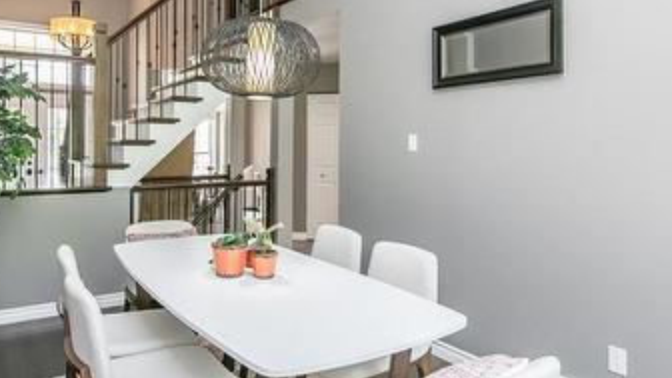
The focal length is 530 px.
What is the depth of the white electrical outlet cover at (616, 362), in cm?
228.3
